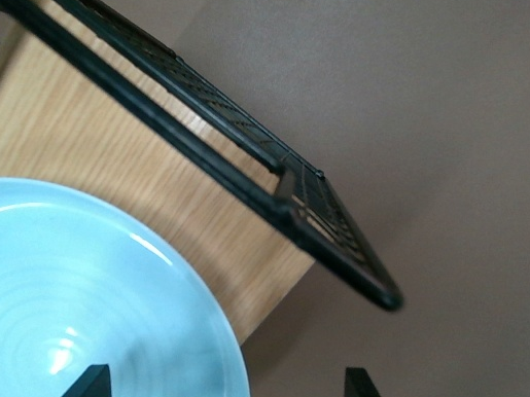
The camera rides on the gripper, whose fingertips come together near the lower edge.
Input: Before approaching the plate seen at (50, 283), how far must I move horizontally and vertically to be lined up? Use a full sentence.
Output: In its own frame, the gripper should go toward the plate seen at (50, 283) by 8.1 cm left and 3.6 cm up.
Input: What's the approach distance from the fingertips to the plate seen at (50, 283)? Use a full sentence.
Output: The along-axis distance from the fingertips to the plate seen at (50, 283) works out to 1.7 cm.
